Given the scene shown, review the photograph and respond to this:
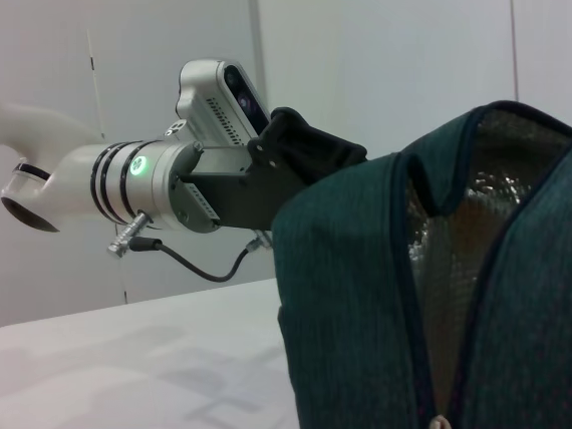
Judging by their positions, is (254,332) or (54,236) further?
(54,236)

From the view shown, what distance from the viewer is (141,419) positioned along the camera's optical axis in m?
0.46

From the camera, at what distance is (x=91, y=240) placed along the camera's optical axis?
4.401 feet

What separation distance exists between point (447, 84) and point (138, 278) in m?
0.90

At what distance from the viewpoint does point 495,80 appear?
0.67 metres

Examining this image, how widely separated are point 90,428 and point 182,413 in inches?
2.61

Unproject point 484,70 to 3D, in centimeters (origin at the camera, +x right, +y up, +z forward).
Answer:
(22.3, 16.2, 68.7)

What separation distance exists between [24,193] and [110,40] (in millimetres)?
857

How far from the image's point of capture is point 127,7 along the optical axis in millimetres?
1253

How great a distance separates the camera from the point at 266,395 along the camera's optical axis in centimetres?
48.6

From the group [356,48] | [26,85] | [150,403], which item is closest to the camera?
[150,403]

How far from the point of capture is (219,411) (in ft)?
1.53

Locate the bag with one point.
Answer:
(357, 295)

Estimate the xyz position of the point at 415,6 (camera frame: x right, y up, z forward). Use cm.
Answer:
(16.6, 26.6, 77.8)

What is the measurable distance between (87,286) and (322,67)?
72.2cm

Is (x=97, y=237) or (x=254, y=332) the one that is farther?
(x=97, y=237)

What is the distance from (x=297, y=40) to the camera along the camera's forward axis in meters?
1.14

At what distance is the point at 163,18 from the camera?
4.187 ft
